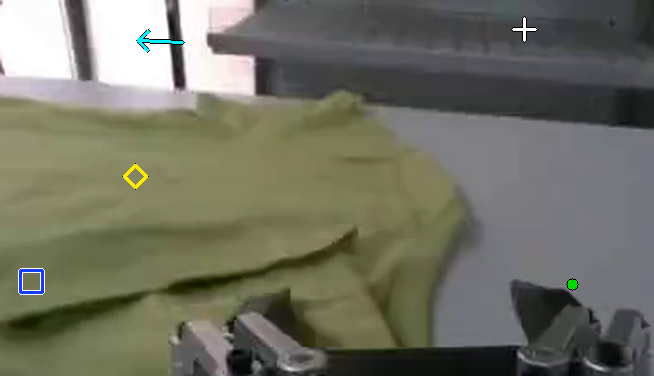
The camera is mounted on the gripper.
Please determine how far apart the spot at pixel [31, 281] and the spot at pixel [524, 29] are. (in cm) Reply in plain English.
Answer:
The spot at pixel [31, 281] and the spot at pixel [524, 29] sit about 113.5 cm from each other.
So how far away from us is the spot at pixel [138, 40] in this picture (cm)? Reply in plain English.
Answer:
Looking through the camera, the spot at pixel [138, 40] is about 182.8 cm away.
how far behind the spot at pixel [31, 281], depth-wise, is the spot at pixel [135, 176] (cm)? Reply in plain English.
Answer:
The distance from the camera to the spot at pixel [135, 176] exceeds that to the spot at pixel [31, 281] by 10.6 cm.
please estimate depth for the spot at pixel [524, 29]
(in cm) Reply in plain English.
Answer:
The spot at pixel [524, 29] sits 118.6 cm from the camera.
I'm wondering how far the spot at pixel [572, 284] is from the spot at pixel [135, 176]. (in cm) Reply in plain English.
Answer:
Going straight from the spot at pixel [135, 176] to the spot at pixel [572, 284] covers 28.5 cm.
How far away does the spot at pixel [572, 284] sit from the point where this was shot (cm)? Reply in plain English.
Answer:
The spot at pixel [572, 284] sits 27.8 cm from the camera.
